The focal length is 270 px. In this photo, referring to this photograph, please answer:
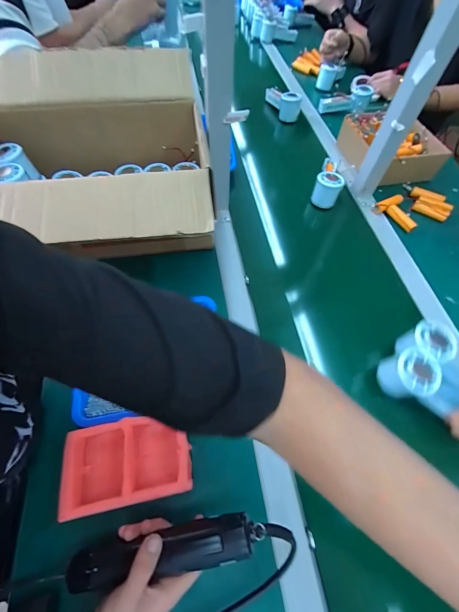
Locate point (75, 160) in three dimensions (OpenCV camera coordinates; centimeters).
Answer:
(-35.6, -33.7, 61.3)

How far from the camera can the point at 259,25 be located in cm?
111.6

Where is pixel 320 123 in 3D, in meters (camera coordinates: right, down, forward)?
(0.285, -0.573, 0.835)

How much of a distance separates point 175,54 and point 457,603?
74.7 cm

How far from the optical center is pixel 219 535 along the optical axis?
26.3cm

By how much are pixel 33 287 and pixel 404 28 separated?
5.205 ft

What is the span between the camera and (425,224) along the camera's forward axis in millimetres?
606

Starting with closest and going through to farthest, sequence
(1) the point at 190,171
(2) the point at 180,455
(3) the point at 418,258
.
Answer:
(2) the point at 180,455 → (1) the point at 190,171 → (3) the point at 418,258

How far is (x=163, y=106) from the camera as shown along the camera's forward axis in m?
0.47

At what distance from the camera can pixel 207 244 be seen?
514 mm

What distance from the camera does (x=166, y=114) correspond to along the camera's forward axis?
0.47 meters

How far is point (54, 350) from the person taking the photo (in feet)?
0.61

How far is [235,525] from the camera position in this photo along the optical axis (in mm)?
267

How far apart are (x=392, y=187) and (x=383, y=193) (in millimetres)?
29

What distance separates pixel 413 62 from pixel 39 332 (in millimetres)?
655

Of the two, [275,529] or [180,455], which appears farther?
[180,455]

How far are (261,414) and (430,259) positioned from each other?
1.967 ft

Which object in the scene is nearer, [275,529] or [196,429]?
[196,429]

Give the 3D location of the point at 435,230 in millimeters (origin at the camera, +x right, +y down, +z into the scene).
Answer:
(465, -171, 599)

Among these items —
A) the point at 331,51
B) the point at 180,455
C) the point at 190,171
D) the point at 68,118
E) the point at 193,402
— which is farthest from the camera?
the point at 331,51

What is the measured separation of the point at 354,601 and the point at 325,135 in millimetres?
1519

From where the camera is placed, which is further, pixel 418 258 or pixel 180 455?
pixel 418 258

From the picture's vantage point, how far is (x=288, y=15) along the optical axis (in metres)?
1.18
